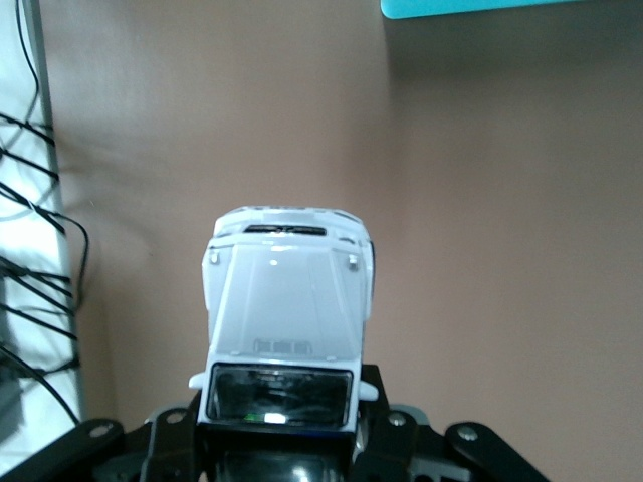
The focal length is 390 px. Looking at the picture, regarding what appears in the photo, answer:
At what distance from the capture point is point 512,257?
40.5cm

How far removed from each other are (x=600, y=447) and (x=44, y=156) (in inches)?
27.71

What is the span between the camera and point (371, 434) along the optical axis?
0.11 meters

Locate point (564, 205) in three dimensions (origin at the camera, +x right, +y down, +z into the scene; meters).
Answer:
(0.244, -0.038, 0.391)

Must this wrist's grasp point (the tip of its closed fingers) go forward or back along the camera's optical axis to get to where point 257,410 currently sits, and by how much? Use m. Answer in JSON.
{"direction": "back", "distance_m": 0.060}

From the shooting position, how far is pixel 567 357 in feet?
1.38

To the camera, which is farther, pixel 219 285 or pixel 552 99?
pixel 552 99

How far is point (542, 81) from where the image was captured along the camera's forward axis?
1.221ft

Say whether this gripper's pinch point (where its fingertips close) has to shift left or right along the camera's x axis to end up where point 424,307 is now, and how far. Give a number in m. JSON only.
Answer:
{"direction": "right", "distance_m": 0.120}

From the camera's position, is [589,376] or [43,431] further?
[43,431]

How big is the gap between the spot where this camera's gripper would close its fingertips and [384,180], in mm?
278

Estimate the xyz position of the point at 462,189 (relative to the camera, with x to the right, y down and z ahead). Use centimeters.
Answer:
(14.2, -5.5, 39.7)

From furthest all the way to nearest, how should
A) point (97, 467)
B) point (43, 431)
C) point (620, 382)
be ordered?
point (43, 431), point (620, 382), point (97, 467)

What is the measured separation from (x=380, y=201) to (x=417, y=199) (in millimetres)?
38

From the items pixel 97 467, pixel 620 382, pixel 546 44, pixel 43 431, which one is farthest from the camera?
pixel 43 431

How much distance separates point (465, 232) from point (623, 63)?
21.2cm

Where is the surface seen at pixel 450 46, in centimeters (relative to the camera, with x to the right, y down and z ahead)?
(12.2, -19.0, 37.3)

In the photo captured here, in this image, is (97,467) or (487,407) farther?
(487,407)

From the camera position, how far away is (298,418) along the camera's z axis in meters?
0.10

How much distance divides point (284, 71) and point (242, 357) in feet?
1.15

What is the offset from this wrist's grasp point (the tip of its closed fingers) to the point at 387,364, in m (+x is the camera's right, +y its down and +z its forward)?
(0.082, 0.078, 0.275)

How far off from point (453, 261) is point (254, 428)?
348 millimetres

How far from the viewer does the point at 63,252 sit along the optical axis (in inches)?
17.63

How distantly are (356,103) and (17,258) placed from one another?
430 millimetres

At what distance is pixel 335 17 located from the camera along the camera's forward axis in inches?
14.86

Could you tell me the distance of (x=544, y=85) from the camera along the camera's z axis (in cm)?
37.3

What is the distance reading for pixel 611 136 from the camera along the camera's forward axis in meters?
0.38
